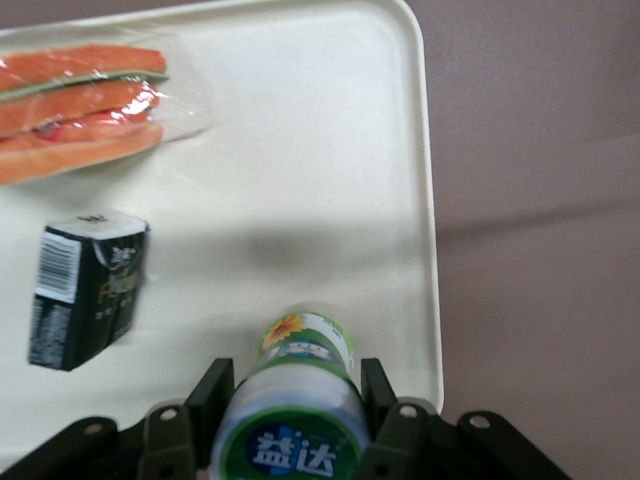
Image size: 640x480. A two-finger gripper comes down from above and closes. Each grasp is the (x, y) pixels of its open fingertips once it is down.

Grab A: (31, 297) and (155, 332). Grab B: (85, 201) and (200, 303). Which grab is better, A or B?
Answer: A

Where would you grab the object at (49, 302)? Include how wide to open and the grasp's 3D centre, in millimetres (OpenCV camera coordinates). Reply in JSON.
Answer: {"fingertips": [[35, 264], [163, 288]], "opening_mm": 73, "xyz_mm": [-125, 20, 212]}

